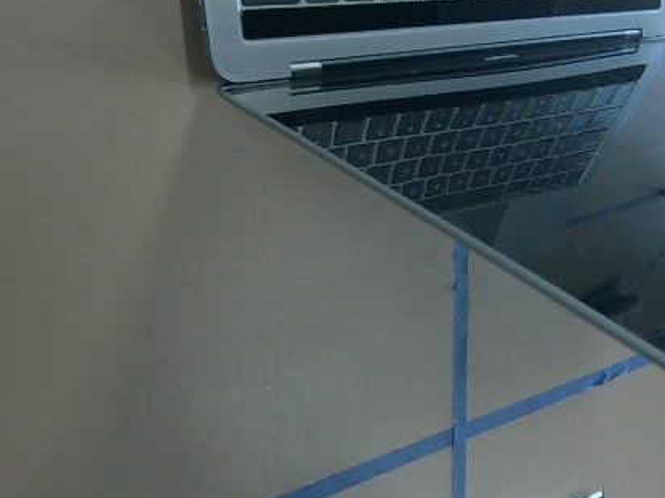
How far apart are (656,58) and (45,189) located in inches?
11.93

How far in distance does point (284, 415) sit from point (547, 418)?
0.612 ft

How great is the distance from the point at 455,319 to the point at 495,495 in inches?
4.55

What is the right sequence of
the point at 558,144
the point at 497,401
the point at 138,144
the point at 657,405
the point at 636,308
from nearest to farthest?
1. the point at 636,308
2. the point at 558,144
3. the point at 138,144
4. the point at 497,401
5. the point at 657,405

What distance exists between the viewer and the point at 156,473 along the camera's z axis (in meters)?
0.302

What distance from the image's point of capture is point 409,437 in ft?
1.245

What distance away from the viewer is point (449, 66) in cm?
34.2

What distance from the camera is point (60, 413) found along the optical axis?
0.906ft

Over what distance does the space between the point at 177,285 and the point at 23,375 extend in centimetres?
6.2

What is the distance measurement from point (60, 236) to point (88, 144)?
3.4 cm

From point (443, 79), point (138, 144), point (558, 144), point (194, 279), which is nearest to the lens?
point (558, 144)

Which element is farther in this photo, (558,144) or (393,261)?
(393,261)

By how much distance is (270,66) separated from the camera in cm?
28.9

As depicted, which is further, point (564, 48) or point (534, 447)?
point (534, 447)

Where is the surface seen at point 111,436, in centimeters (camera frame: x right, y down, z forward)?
(-8.3, 7.1, 28.9)

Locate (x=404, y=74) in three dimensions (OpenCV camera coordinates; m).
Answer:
(0.032, -0.077, 0.324)

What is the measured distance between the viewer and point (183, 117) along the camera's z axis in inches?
11.11

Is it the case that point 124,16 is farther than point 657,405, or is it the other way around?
point 657,405

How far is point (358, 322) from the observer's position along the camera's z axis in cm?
34.8

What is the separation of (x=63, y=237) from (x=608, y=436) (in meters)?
0.371

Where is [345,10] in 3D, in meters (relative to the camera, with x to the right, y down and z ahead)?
(0.005, -0.099, 0.304)

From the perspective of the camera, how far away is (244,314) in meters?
0.312

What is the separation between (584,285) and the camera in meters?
0.165
